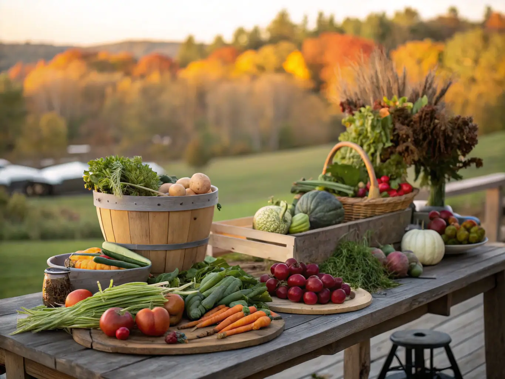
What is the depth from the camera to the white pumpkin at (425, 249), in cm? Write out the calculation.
Edges: (400, 246), (445, 246)
True size across the view: about 23.6 cm
Apparent size = 445 - 400 = 45 px
Focal length: about 540 px
Depth = focal length * true size / apparent size = 540 * 23.6 / 45 = 283.2 cm
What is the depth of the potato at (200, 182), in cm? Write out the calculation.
Edges: (189, 184), (211, 184)
True size across the view: about 9.0 cm
Apparent size = 211 - 189 = 22 px
Depth = focal length * true size / apparent size = 540 * 9.0 / 22 = 220.9 cm
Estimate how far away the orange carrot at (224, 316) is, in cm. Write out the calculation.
Edges: (197, 327), (242, 305)
True size across the view: about 16.8 cm
Apparent size = sqrt((242 - 197)^2 + (327 - 305)^2) = 50 px
Depth = focal length * true size / apparent size = 540 * 16.8 / 50 = 181.4 cm
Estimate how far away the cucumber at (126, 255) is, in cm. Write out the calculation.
Edges: (102, 245), (150, 264)
True size across the view: about 20.3 cm
Apparent size = sqrt((150 - 102)^2 + (264 - 245)^2) = 52 px
Depth = focal length * true size / apparent size = 540 * 20.3 / 52 = 210.8 cm
